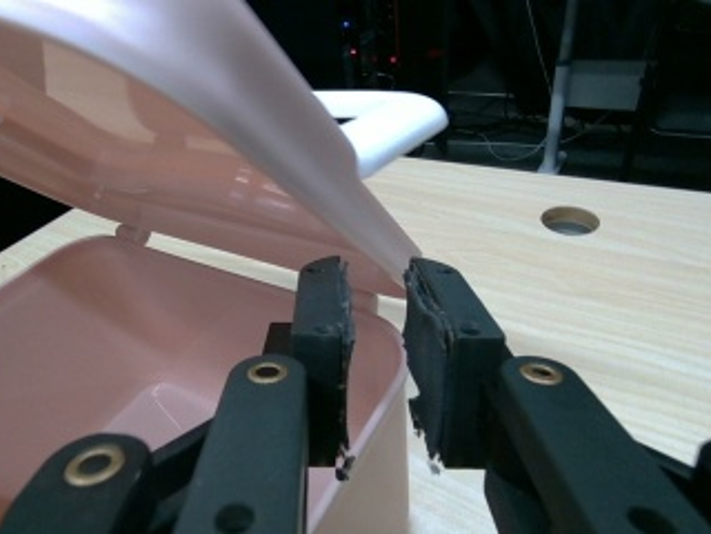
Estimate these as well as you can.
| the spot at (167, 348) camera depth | 310 mm |
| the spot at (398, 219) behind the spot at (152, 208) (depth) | 240 mm |
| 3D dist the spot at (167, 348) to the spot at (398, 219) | 263 mm |
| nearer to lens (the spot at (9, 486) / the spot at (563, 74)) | the spot at (9, 486) |
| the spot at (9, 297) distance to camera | 242 mm |
